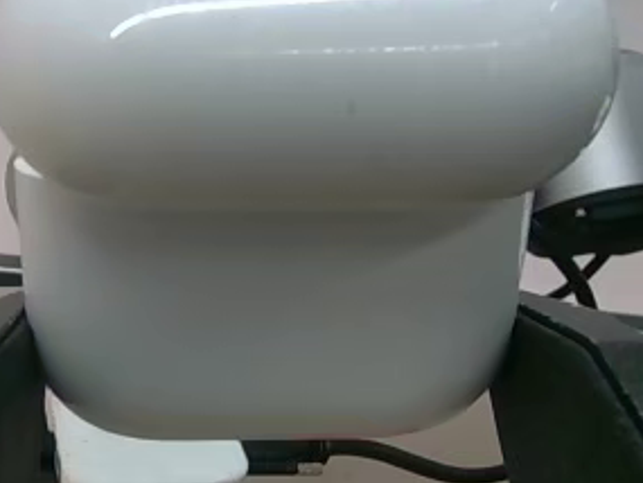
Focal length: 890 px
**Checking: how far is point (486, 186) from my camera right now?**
78 mm

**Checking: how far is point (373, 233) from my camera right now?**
84 mm

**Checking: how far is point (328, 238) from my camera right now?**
84 mm

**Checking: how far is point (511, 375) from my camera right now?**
99 mm

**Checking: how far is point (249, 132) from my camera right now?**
70 mm

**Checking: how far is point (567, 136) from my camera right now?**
76 mm

